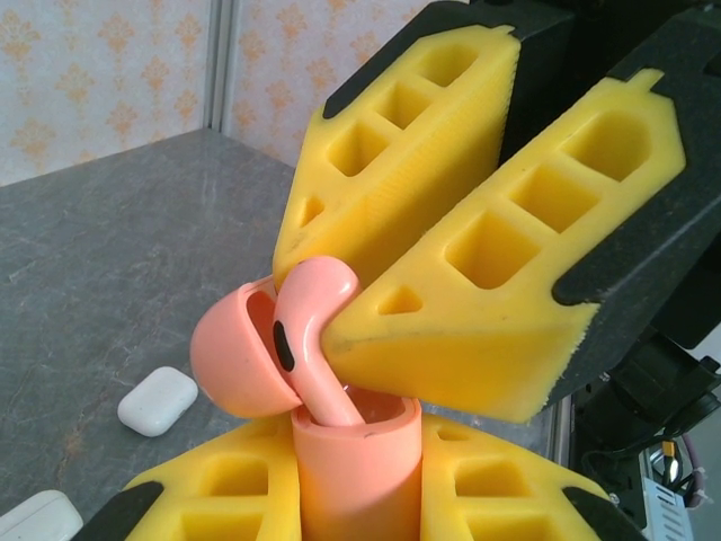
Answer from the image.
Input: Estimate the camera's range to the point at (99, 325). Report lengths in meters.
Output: Roughly 0.423 meters.
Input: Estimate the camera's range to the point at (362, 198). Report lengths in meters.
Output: Roughly 0.077 meters.
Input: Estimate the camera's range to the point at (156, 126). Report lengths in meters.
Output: Roughly 0.766 meters.
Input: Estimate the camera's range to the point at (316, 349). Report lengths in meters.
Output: Roughly 0.065 meters.
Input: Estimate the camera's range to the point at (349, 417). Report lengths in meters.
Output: Roughly 0.066 meters.
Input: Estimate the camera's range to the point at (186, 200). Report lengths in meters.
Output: Roughly 0.629 meters.
